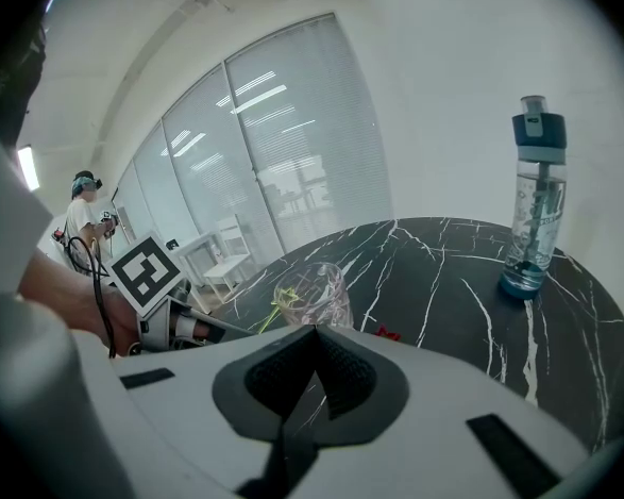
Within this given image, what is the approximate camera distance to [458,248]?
276 millimetres

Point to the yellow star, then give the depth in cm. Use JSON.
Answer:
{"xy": [288, 296], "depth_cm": 22.2}

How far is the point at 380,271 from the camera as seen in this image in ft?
1.005

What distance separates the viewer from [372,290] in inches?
10.56

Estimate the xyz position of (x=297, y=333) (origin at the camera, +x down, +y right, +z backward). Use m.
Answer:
(0.053, -0.010, -0.094)

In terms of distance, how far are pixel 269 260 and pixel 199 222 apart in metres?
1.048

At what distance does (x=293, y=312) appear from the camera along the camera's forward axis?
6.50 inches

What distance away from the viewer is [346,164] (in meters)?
1.175

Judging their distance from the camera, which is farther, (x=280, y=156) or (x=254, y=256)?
(x=254, y=256)

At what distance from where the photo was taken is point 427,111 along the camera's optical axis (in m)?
0.747

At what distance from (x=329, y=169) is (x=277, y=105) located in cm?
71.8

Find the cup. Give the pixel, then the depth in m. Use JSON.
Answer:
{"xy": [313, 296], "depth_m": 0.250}

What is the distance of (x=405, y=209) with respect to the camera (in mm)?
1148

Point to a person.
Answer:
(86, 215)

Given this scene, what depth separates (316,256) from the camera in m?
0.451

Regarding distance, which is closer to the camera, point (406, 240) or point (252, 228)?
point (406, 240)

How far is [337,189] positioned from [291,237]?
0.644 metres

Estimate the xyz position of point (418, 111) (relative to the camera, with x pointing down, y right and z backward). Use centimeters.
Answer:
(-97.3, 74.0, -77.4)

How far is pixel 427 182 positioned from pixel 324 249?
109.9 centimetres

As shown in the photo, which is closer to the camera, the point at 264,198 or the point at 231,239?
the point at 264,198
